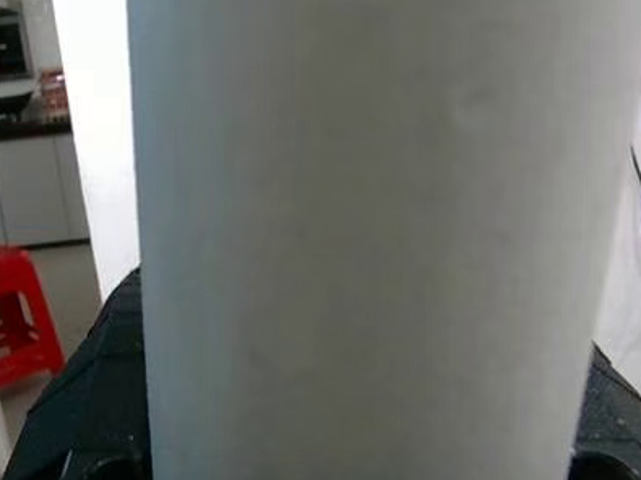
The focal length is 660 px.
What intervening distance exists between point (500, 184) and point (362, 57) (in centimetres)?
1.5

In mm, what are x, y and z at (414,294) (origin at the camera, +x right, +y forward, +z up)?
(8, 56, -4)

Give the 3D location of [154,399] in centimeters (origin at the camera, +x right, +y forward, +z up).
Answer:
(-1.5, 6.1, -1.5)

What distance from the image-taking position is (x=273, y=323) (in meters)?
0.057

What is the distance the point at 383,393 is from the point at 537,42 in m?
0.031

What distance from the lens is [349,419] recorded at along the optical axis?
59 millimetres

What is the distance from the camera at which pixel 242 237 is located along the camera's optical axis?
0.181 ft

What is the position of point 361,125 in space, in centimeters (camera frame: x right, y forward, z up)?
(0.3, 5.1, 0.9)

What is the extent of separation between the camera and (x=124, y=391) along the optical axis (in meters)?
0.067

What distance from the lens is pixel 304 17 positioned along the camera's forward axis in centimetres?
4.8

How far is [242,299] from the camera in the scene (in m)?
0.057

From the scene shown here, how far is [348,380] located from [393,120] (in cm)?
2.3

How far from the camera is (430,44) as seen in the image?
0.160 feet

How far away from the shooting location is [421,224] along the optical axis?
0.053 m

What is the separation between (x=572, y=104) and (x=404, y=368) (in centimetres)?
2.5

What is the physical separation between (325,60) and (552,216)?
2.2 cm

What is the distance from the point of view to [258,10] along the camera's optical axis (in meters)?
0.049
